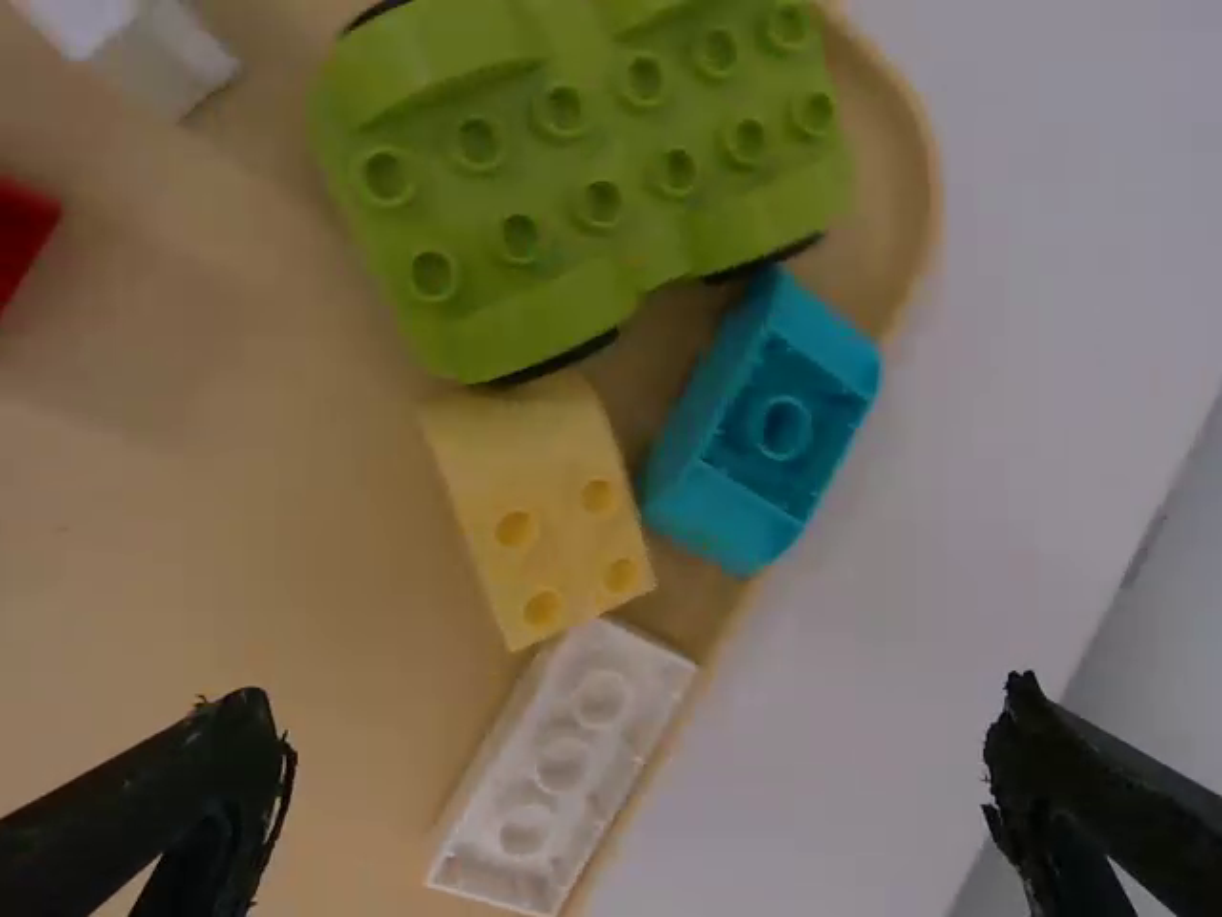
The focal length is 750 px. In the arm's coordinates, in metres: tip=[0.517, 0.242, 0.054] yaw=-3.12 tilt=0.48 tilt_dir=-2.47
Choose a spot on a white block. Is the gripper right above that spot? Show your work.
White block: at (554, 772)
Spot straight below the gripper: (531, 610)
Offset right in the image ≈ 0.006 m
Offset up in the image ≈ -0.040 m
Image right, in the arm's axes = (cos(yaw), sin(yaw)) = (cos(-3.12), sin(-3.12)) = (-1.000, -0.022)
Image up, in the arm's axes = (-sin(yaw), cos(yaw)) = (0.022, -1.000)
Move = offset right × image right + offset up × image up = 0.006 × (-1.000, -0.022) + (-0.040) × (0.022, -1.000) = (-0.007, 0.040) m
New position = tip + move = (0.517, 0.242) + (-0.007, 0.040) = (0.510, 0.282) m
Distance to move = √((-0.007)² + 0.040²) = 0.041 m
Lined up (within 0.02 m)? 0.041 ≥ 0.02, so no
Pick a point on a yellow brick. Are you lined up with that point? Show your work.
Yellow brick: at (527, 453)
Spot straight below the gripper: (531, 610)
Offset right in the image ≈ 0.001 m
Offset up in the image ≈ 0.029 m
Image right, in the arm's axes = (cos(yaw), sin(yaw)) = (cos(-3.12), sin(-3.12)) = (-1.000, -0.022)
Image up, in the arm's axes = (-sin(yaw), cos(yaw)) = (0.022, -1.000)
Move = offset right × image right + offset up × image up = 0.001 × (-1.000, -0.022) + 0.029 × (0.022, -1.000) = (0.000, -0.029) m
New position = tip + move = (0.517, 0.242) + (0.000, -0.029) = (0.517, 0.213) m
Distance to move = √(0.000² + (-0.029)²) = 0.029 m
Lined up (within 0.02 m)? 0.029 ≥ 0.02, so no
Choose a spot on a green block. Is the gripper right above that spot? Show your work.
Green block: at (537, 161)
Spot straight below the gripper: (531, 610)
Offset right in the image ≈ 0.004 m
Offset up in the image ≈ 0.080 m
Image right, in the arm's axes = (cos(yaw), sin(yaw)) = (cos(-3.12), sin(-3.12)) = (-1.000, -0.022)
Image up, in the arm's axes = (-sin(yaw), cos(yaw)) = (0.022, -1.000)
Move = offset right × image right + offset up × image up = 0.004 × (-1.000, -0.022) + 0.080 × (0.022, -1.000) = (-0.002, -0.080) m
New position = tip + move = (0.517, 0.242) + (-0.002, -0.080) = (0.515, 0.162) m
Distance to move = √((-0.002)² + (-0.080)²) = 0.080 m
Lined up (within 0.02 m)? 0.080 ≥ 0.02, so no
